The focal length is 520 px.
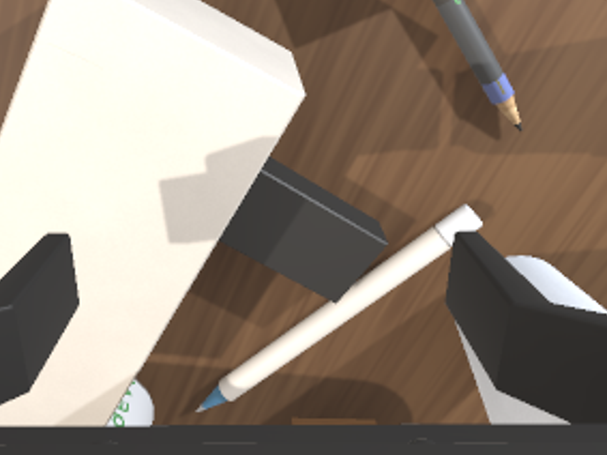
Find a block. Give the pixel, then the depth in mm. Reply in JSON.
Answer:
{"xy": [303, 232], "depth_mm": 184}

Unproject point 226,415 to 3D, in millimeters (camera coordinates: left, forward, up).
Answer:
(37, 251, -87)

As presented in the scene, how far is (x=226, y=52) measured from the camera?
0.379 ft

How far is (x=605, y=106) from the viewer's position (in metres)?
0.19

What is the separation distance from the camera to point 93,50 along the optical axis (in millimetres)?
112

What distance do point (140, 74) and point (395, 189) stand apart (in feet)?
0.37

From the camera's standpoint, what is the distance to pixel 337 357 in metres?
0.24

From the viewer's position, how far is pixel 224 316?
222 mm

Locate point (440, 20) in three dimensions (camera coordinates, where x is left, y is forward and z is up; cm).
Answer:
(-4.5, 16.8, 6.8)

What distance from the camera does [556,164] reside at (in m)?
0.20

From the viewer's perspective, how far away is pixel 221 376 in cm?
23.9

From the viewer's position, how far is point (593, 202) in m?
0.21

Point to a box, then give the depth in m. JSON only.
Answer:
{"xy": [121, 170], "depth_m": 0.127}
